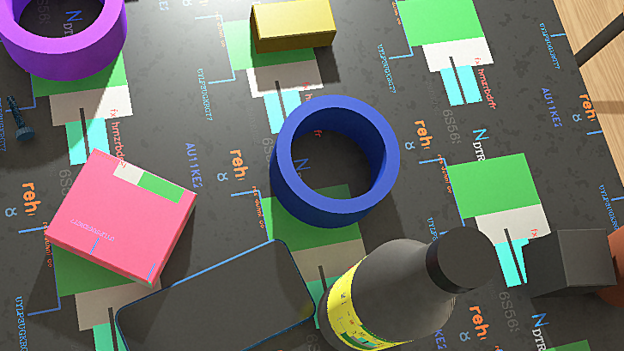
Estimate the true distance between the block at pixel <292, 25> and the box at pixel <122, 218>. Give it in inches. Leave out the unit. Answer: 9
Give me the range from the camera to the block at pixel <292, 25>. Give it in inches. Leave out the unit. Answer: 23
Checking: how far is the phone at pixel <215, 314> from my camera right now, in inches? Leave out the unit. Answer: 21
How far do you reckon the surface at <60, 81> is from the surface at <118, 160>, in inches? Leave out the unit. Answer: 4
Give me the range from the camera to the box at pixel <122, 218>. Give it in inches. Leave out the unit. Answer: 20
